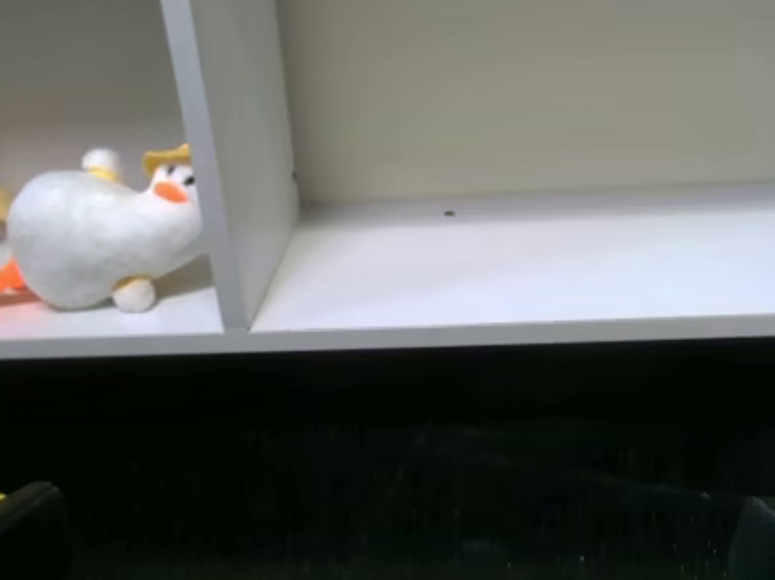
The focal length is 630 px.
Operator: To fix the centring error on the white goose plush, should the camera be rotated right or left?
Robot: left
Operator: In a 1x2 grid whose cells are indexed by decreasing x, which cell contains the white goose plush, column 0 or column 1?
Robot: column 1
